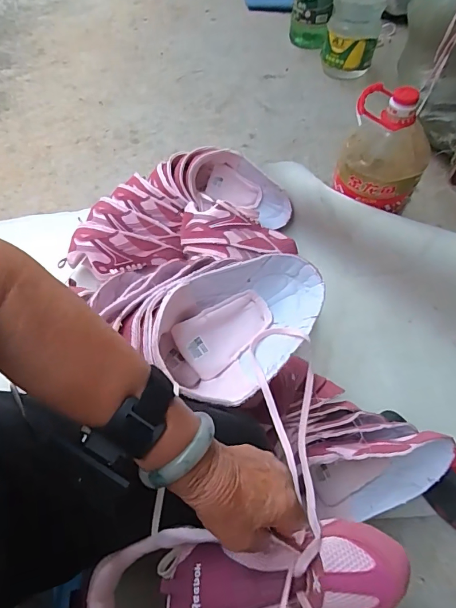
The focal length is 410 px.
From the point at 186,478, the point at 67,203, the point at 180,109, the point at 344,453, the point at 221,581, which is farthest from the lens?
the point at 180,109

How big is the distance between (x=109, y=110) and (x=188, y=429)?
1307 mm

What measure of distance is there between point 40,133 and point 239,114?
2.078 feet

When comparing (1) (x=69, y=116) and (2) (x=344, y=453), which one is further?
(1) (x=69, y=116)

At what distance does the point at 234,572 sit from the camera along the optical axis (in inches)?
13.90

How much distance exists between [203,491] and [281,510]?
0.06m

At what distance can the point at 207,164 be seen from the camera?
0.95 m

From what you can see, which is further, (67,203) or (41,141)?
(41,141)

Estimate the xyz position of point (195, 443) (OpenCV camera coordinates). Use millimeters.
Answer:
(-25, 98, 290)

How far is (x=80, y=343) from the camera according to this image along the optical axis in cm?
25.4

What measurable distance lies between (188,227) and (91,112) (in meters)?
0.77

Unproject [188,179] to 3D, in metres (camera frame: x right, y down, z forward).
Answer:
(-0.094, -0.283, 0.899)

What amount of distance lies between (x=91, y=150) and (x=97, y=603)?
1157 mm

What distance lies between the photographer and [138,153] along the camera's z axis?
3.903 ft

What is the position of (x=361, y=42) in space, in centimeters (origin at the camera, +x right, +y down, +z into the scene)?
(39.7, -79.6, 124.2)

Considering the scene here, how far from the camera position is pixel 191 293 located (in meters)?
0.51

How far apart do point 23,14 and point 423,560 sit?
2229 mm

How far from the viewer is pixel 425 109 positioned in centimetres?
104.9

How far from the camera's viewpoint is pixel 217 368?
53.4cm

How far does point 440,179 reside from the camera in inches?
42.82

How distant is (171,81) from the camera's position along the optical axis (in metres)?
1.38

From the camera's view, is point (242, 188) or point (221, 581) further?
point (242, 188)

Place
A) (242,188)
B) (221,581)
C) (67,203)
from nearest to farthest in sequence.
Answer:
(221,581)
(242,188)
(67,203)
